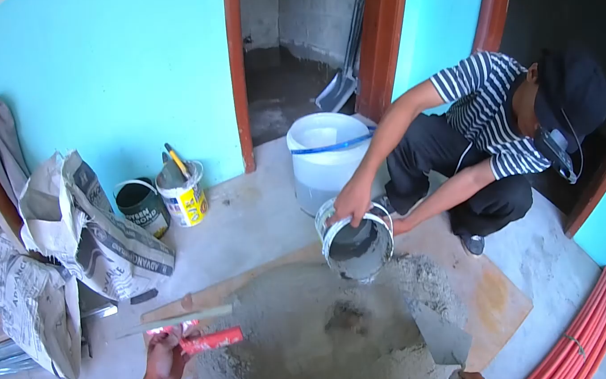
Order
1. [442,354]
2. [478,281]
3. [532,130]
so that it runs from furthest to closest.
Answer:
[478,281] > [442,354] > [532,130]

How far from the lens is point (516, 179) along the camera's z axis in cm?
56.1

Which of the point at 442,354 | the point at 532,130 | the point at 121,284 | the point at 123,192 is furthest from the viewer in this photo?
the point at 123,192

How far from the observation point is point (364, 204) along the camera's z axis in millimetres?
575

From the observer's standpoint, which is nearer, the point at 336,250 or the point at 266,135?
the point at 336,250

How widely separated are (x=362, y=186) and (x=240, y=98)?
0.67 metres

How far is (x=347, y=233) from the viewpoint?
84.1 cm

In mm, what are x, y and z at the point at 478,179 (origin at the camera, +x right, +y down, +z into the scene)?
(475, -35, 639)

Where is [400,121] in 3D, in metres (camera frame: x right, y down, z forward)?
(0.221, -0.159, 0.587)

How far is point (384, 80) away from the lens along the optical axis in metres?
1.37

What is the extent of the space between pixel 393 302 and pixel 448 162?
468 millimetres

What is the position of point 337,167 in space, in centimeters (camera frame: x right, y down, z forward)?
(11.0, -7.1, 86.8)

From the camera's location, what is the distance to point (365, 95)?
1.54 m

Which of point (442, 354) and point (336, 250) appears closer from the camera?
point (442, 354)

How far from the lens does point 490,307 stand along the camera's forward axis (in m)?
0.69

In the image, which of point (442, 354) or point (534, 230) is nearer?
point (442, 354)

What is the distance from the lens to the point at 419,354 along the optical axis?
559 millimetres

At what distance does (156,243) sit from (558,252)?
1.65 metres

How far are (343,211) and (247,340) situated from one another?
1.397 ft

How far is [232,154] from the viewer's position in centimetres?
115.6

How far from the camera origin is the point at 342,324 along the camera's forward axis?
0.71 metres

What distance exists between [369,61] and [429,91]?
3.151 feet

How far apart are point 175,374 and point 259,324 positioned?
1.137ft
